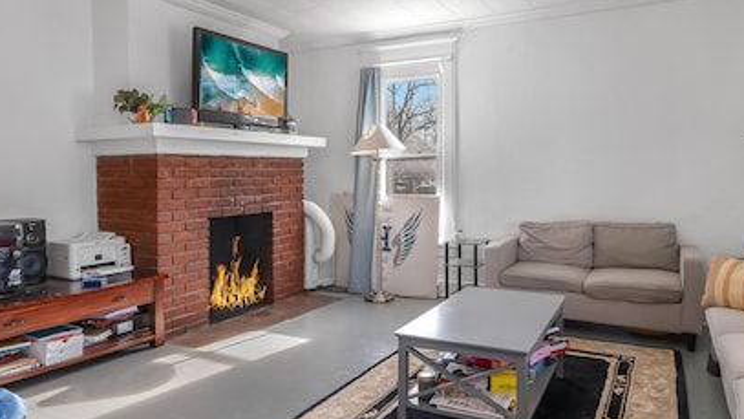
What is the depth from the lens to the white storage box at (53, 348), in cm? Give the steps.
Edges: (29, 351), (84, 339)
Actual size across the view: about 31.9 cm
Apparent size = sqrt((84 - 29)^2 + (351 - 339)^2) = 56 px
Focal length: about 510 px
Distance from the camera = focal length * actual size / apparent size = 510 * 31.9 / 56 = 290.5 cm
